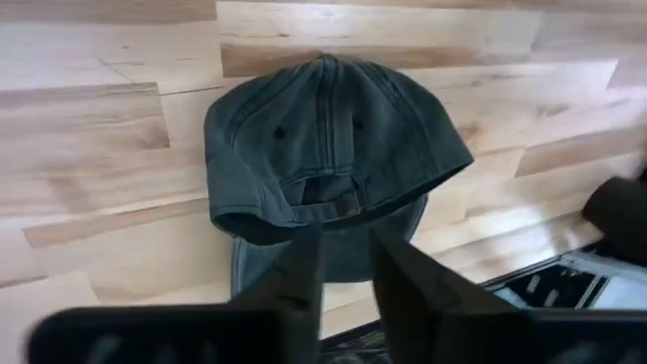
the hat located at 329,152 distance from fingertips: 156 mm
